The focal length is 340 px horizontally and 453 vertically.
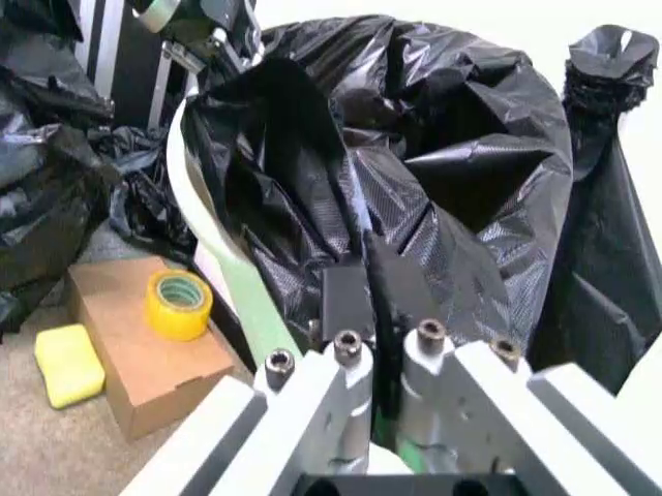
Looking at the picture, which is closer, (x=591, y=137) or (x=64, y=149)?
(x=591, y=137)

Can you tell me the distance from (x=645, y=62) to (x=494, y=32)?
0.544 ft

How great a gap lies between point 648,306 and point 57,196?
0.760 m

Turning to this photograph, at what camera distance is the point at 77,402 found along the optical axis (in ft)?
1.689

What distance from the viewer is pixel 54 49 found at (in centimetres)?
74.6

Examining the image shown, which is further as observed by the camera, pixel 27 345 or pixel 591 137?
pixel 27 345

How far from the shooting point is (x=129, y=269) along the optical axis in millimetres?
698

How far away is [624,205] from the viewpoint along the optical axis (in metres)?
0.337

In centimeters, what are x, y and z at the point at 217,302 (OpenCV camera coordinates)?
(-25.9, 9.2, 79.1)

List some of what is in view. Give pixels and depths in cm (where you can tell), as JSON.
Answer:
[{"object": "yellow sponge", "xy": [70, 362], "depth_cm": 52.6}, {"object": "bag", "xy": [414, 176]}, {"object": "cardboard box", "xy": [145, 362], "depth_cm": 55.3}, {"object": "yellow tape roll", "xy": [179, 302]}]

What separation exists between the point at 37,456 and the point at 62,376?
0.293 ft

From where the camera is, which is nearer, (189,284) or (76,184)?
(76,184)

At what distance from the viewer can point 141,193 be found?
0.908m

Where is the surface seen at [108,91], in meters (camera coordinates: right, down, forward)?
(-0.624, -0.338, 0.947)

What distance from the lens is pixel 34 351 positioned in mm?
537

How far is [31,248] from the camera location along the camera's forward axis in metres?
0.516

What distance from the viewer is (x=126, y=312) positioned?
611 mm

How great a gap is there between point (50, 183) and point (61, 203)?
3.1 centimetres
